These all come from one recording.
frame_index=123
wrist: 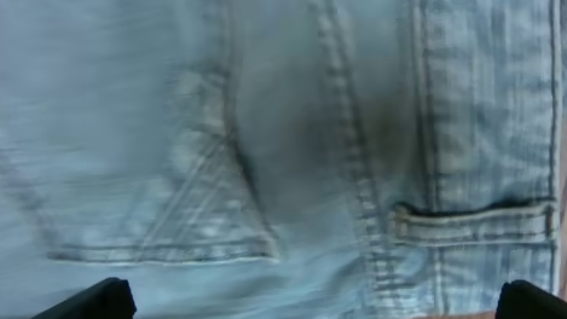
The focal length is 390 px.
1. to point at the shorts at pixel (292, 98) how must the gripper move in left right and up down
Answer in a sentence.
For a straight-on approach to the shorts at pixel (292, 98), shift the end effector 0.7 cm left and 3.4 cm up.
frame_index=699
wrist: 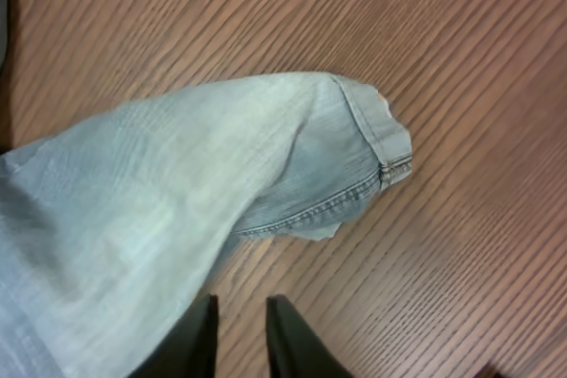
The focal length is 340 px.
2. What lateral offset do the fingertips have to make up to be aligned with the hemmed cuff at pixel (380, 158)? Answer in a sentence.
To line the gripper up with the hemmed cuff at pixel (380, 158), it needs to move 9.6 cm right.
